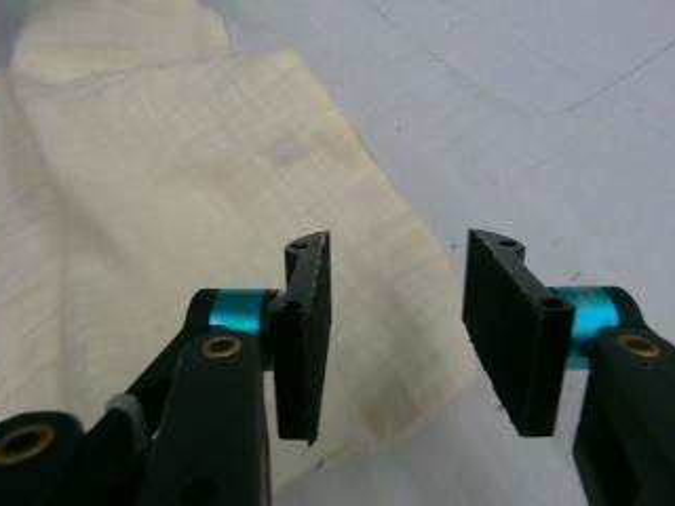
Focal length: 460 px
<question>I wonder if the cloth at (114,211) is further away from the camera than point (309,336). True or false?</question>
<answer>True.</answer>
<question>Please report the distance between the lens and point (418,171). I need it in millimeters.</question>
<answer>Point (418,171) has a depth from the camera of 193 mm.</answer>
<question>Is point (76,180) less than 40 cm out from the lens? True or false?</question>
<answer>True.</answer>
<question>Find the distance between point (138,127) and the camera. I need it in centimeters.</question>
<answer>The estimated depth of point (138,127) from the camera is 23.0 cm.</answer>
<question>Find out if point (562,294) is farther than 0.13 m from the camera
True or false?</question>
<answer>False.</answer>
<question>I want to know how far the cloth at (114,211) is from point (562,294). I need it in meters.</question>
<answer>The cloth at (114,211) and point (562,294) are 0.189 m apart.</answer>
